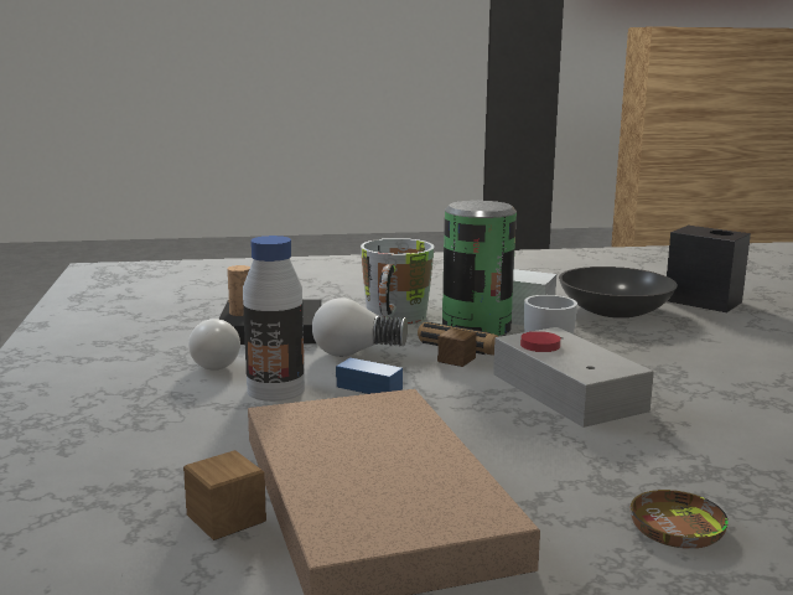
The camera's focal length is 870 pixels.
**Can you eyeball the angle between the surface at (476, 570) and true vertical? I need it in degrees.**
0°

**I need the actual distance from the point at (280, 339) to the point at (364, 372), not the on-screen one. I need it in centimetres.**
7 cm

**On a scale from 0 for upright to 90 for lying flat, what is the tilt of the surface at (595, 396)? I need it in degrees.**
0°

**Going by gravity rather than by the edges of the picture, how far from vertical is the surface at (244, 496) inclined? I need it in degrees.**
0°

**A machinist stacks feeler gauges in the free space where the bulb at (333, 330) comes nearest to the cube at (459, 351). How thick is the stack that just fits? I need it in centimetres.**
3 cm

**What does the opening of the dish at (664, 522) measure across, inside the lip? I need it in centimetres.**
5 cm

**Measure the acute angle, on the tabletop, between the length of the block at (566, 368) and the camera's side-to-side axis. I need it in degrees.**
63°

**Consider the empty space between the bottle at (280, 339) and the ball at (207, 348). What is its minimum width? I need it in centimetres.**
3 cm

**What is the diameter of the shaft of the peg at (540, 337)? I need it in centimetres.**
3 cm

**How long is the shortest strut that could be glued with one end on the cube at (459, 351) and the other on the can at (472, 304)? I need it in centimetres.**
4 cm

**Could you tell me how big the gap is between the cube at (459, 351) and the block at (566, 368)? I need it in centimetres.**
3 cm

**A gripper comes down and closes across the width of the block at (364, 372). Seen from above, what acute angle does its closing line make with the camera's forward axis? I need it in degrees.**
28°

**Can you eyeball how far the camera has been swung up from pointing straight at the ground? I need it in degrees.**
74°

